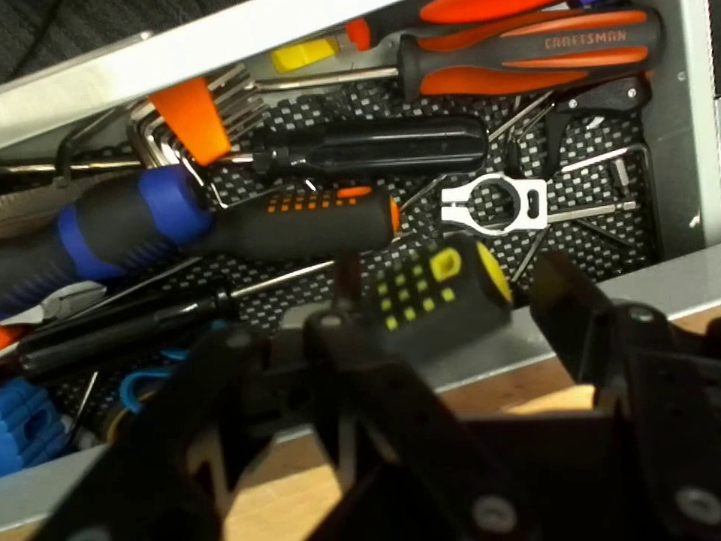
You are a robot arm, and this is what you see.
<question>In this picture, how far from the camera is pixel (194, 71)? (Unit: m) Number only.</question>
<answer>0.25</answer>
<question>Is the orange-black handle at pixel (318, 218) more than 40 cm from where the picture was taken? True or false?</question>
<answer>False.</answer>
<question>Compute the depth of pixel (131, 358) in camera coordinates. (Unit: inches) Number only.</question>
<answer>13</answer>
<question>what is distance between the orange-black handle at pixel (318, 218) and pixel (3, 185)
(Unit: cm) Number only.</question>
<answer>19</answer>
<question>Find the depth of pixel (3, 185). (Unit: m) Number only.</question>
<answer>0.31</answer>
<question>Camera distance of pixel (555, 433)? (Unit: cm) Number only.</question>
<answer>9</answer>
